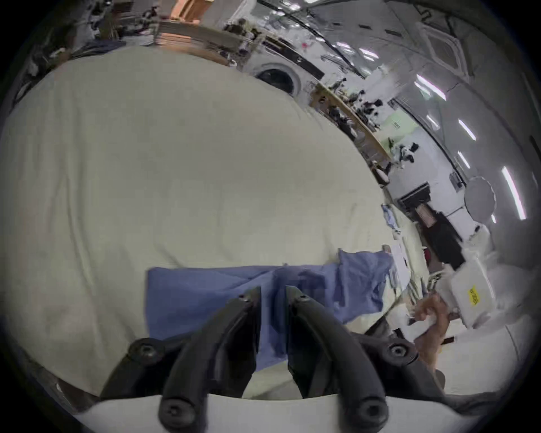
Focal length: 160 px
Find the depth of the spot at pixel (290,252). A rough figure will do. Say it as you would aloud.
Twenty-five centimetres.
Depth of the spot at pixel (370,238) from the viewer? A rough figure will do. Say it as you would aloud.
Forty-five centimetres.
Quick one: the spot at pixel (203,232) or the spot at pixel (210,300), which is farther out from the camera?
The spot at pixel (203,232).
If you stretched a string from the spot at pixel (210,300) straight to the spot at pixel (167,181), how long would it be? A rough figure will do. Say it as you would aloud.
Sixteen centimetres.
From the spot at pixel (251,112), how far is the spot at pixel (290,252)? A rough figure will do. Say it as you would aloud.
Thirty-nine centimetres.
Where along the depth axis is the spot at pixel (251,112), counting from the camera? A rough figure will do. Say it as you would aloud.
Thirty-nine centimetres.
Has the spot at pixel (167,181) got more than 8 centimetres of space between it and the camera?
Yes.
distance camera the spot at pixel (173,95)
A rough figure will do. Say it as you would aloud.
Twenty-five centimetres.
